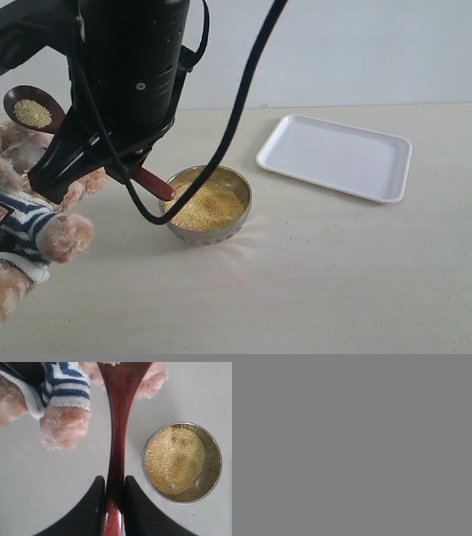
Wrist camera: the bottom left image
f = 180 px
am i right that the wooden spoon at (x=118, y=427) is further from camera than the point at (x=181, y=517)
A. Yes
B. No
B

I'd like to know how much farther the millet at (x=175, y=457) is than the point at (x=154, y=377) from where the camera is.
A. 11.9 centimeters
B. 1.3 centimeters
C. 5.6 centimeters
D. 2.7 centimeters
A

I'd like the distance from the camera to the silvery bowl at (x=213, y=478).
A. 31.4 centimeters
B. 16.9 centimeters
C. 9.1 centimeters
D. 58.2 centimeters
A

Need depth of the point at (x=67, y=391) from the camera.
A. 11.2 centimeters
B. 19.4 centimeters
B

